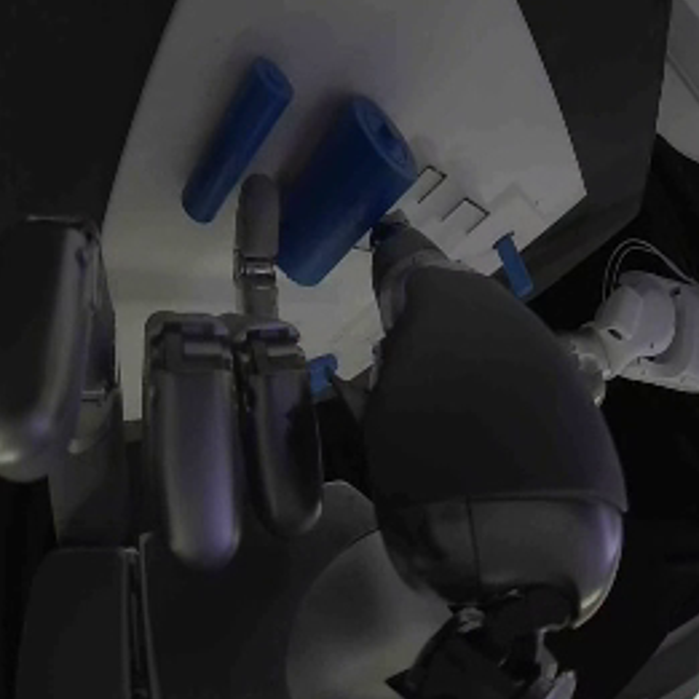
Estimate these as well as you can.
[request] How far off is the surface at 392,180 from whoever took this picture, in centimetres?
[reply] 11.4
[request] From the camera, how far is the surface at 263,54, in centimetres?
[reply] 8.6
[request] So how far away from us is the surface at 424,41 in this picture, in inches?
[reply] 4.0
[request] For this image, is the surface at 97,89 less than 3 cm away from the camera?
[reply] no
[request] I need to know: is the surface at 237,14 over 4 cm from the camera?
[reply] yes
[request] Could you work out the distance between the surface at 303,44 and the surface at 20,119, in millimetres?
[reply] 86
